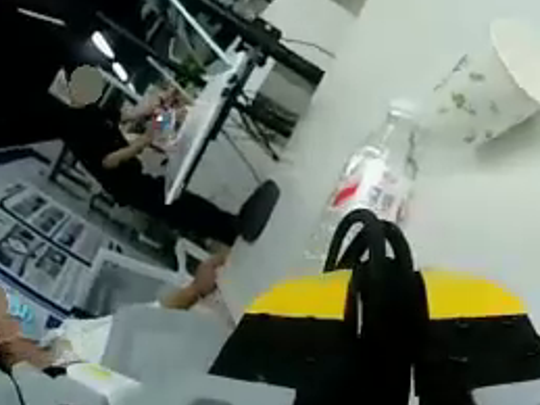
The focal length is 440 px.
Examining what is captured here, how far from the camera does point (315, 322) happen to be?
9.0 centimetres

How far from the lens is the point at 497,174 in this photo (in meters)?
0.274

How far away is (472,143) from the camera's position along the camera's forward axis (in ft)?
0.938

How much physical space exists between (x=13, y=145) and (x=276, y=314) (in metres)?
5.971

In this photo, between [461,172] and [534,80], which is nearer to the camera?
[534,80]

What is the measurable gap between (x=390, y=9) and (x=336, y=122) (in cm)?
20.8

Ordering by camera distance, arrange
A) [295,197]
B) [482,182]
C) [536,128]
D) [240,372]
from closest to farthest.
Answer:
1. [240,372]
2. [536,128]
3. [482,182]
4. [295,197]

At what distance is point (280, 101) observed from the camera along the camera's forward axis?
2120 millimetres

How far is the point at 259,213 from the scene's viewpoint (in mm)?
672

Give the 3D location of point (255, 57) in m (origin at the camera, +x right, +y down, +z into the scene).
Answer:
(-0.028, -0.237, 0.703)

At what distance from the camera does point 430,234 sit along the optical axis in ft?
1.039

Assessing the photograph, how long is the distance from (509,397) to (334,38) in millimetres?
2210

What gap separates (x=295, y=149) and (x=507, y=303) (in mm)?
634

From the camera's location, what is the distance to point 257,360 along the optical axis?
0.258ft

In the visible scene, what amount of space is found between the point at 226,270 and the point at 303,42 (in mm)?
1629

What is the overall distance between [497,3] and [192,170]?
491 millimetres

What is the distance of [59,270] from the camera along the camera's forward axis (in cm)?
311.2

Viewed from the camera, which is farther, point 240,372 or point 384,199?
point 384,199

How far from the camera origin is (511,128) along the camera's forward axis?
0.907 ft

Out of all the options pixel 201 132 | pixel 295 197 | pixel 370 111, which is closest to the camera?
pixel 370 111

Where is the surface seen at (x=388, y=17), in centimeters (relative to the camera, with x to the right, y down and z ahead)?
(17.6, -27.7, 60.4)

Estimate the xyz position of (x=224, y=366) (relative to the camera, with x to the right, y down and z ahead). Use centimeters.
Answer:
(-0.9, 3.0, 7.6)

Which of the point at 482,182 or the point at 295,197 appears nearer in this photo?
the point at 482,182
